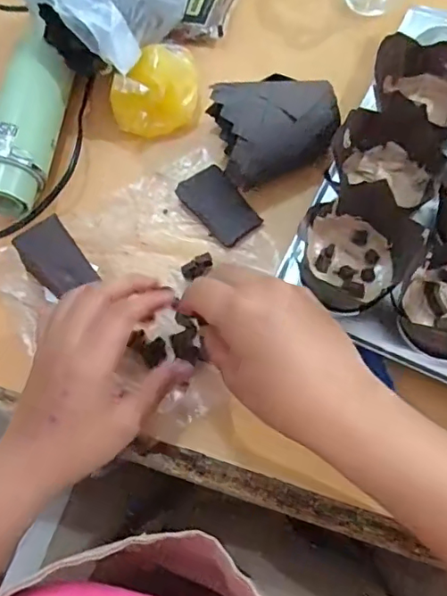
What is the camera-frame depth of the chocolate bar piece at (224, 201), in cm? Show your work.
Edge pixels: (193, 175), (243, 238)
Actual size across the line of sight ≈ 6.6 cm
Size in pixels = √((243 - 193)² + (238 - 175)²) = 80 px
Focal length ≈ 540 px
Distance = focal length · actual size / size in pixels = 540 · 6.6 / 80 = 44.5 cm
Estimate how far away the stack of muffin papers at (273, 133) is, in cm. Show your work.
Edge pixels: (206, 112), (339, 112)
Actual size across the line of sight ≈ 10.5 cm
Size in pixels = 339 - 206 = 133 px
Distance = focal length · actual size / size in pixels = 540 · 10.5 / 133 = 42.6 cm
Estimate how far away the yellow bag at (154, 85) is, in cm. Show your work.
Edge pixels: (153, 44), (153, 139)
Actual size across the line of sight ≈ 7.9 cm
Size in pixels = 139 - 44 = 95 px
Distance = focal length · actual size / size in pixels = 540 · 7.9 / 95 = 44.9 cm
